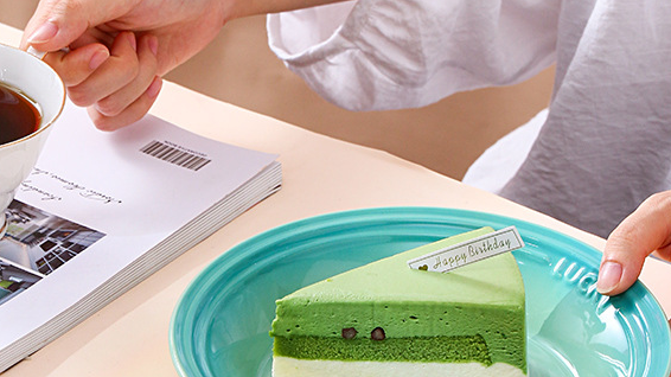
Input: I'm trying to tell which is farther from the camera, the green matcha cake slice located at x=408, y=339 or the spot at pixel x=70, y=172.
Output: spot at pixel x=70, y=172
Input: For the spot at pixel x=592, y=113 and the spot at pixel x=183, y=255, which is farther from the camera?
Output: spot at pixel x=592, y=113
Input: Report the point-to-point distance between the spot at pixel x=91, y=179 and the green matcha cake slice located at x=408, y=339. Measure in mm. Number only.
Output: 205
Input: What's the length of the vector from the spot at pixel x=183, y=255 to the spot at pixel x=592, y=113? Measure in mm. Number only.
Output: 344
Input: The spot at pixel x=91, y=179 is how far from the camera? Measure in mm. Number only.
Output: 860
